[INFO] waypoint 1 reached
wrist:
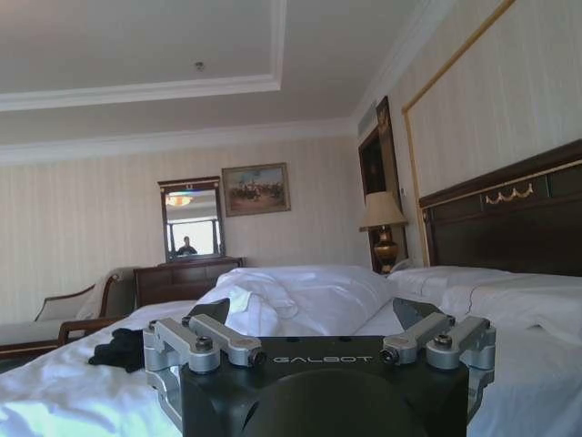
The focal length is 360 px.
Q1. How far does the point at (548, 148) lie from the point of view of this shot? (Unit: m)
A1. Approximately 1.59 metres.

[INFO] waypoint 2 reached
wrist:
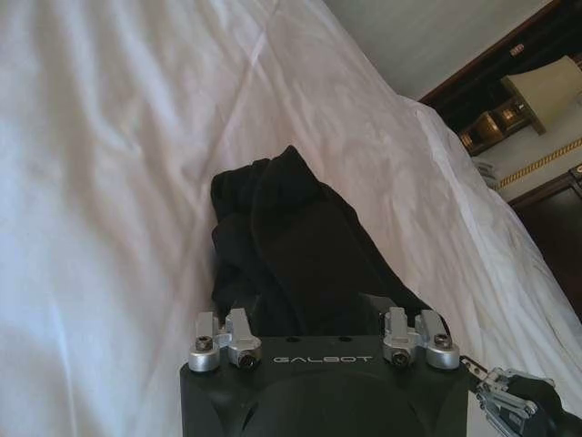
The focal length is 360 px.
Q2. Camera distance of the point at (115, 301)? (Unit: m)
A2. I'd estimate 0.22 metres.

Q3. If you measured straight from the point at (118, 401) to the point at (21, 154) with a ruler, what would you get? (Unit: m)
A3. About 0.17 metres.

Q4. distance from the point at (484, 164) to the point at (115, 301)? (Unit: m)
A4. 2.43 metres

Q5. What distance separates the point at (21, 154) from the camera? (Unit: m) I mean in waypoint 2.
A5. Its depth is about 0.23 metres.

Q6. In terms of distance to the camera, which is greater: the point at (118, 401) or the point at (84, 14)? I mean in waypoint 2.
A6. The point at (84, 14) sits farther back.

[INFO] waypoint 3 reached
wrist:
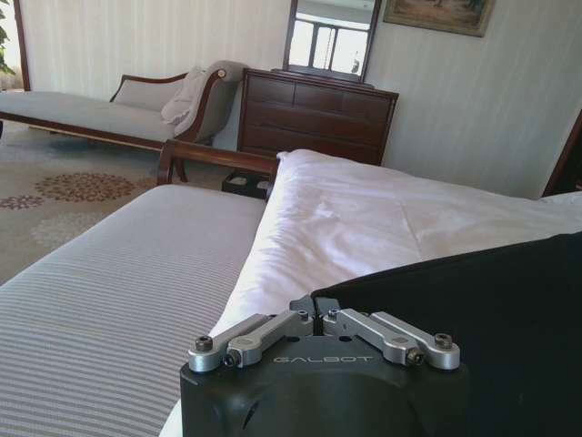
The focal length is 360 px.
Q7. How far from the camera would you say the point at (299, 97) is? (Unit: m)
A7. I'd estimate 2.73 metres.

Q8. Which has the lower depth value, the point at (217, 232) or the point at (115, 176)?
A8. The point at (217, 232) is the nearer one.

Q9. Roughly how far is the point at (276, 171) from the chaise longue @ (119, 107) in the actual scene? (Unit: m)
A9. roughly 2.31 metres

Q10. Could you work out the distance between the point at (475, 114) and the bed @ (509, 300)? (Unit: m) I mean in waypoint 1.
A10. Somewhere around 1.32 metres.

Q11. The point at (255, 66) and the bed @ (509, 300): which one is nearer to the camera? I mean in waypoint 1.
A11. Looks like the bed @ (509, 300).

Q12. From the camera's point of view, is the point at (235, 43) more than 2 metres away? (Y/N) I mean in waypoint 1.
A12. Y

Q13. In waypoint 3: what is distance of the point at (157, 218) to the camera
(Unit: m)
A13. About 1.10 metres.

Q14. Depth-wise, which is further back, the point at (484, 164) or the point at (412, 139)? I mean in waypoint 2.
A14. The point at (484, 164) is more distant.

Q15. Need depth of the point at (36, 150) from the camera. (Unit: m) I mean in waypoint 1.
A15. Roughly 4.35 metres.

